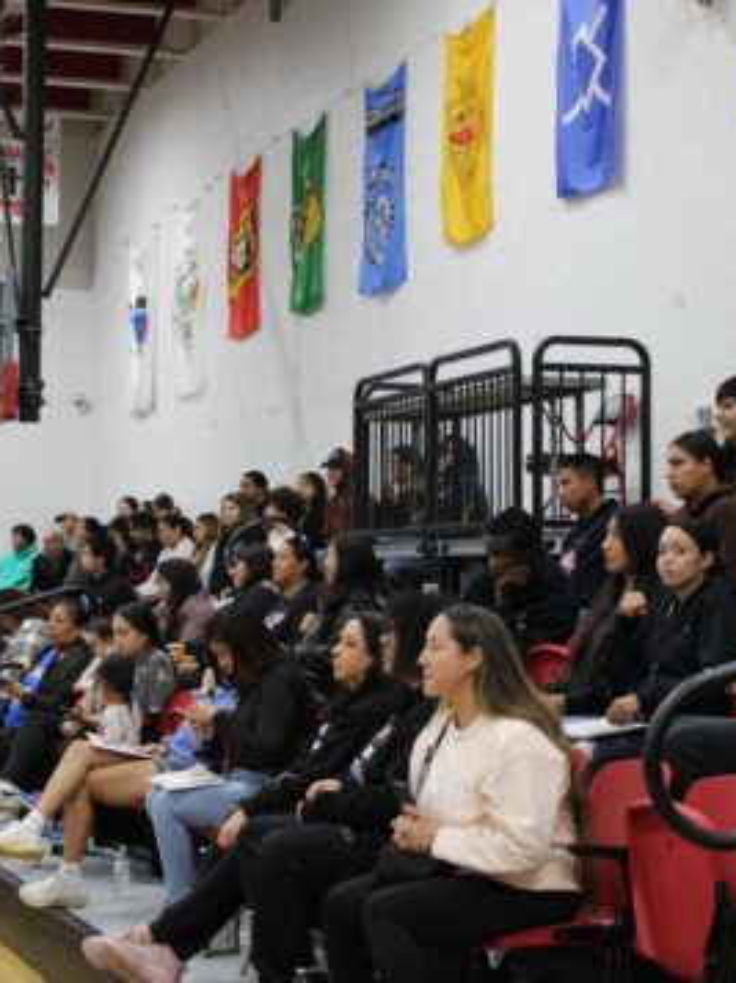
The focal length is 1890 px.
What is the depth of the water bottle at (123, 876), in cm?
713.3
